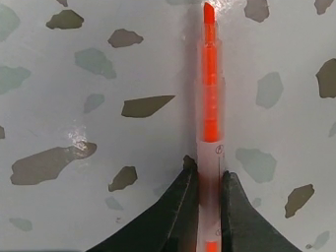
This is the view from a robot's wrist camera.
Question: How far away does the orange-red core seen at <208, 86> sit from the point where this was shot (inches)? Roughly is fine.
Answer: around 5 inches

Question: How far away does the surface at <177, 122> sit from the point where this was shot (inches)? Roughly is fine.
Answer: around 6 inches

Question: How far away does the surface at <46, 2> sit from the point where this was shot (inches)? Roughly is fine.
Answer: around 5 inches

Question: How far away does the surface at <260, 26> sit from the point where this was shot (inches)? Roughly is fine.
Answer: around 5 inches

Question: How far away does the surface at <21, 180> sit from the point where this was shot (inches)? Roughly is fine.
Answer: around 6 inches

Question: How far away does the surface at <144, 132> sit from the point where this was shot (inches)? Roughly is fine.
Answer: around 6 inches

